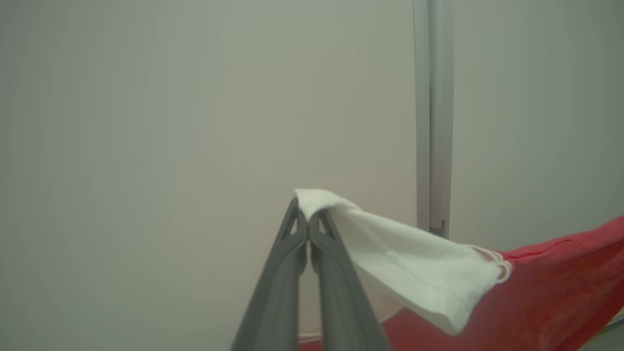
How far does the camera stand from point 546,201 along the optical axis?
0.498 meters

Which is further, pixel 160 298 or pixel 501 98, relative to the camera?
pixel 501 98

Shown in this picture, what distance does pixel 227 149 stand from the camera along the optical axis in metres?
0.321

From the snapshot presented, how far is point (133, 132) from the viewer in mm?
287

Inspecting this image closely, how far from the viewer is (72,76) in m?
0.261

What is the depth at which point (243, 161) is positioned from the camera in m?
0.328

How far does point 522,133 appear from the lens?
0.457 meters

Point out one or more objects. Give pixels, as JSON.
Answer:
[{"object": "garment", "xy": [419, 263]}]

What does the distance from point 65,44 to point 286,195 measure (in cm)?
31.9

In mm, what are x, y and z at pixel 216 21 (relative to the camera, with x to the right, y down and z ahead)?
(-123, -208, 296)

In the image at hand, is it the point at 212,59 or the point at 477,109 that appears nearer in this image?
the point at 212,59

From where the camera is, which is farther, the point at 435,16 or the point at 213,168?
the point at 435,16

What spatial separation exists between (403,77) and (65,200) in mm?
497

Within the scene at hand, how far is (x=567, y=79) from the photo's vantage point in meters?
0.468

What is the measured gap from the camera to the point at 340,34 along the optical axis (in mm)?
341

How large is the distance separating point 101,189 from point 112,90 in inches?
4.77

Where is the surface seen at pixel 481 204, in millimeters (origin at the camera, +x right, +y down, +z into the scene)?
(326, 37, 457)

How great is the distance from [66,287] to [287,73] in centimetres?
40.4
